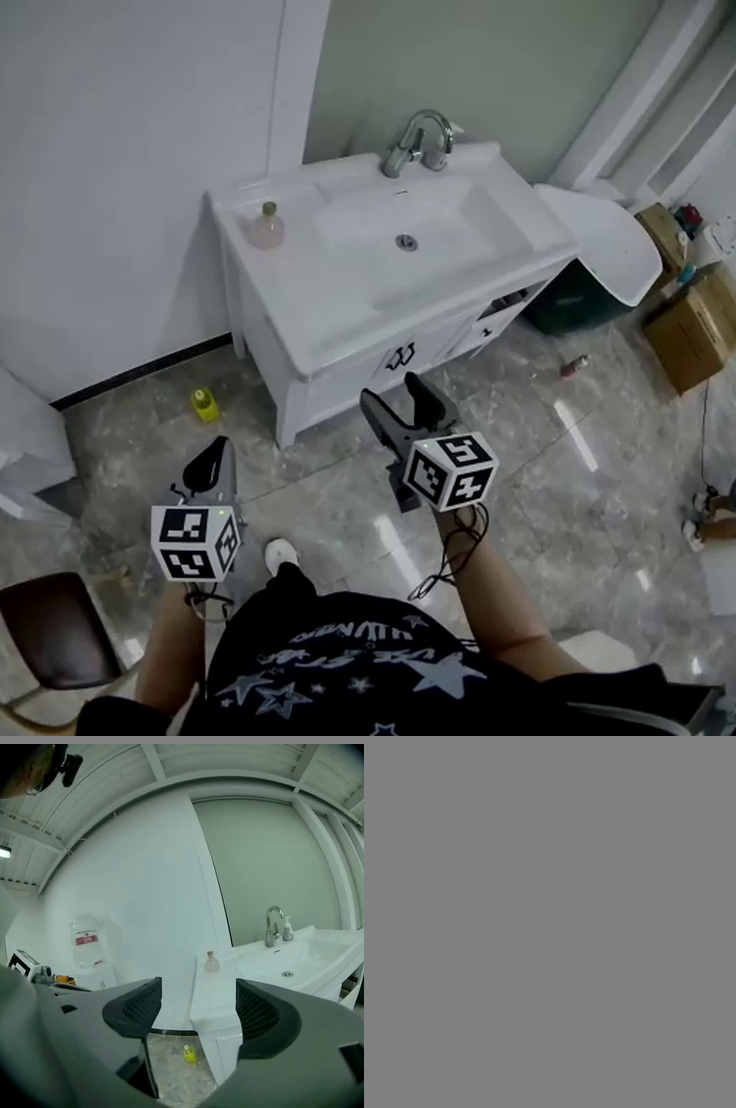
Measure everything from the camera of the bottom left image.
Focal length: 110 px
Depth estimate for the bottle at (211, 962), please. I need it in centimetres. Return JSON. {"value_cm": 52.0}
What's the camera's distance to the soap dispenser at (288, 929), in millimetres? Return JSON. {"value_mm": 511}
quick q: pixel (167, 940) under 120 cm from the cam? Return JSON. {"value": true}
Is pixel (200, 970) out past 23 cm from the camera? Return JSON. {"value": true}
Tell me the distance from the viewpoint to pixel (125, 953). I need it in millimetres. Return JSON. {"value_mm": 887}
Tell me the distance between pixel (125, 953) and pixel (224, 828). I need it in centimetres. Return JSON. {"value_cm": 148.3}
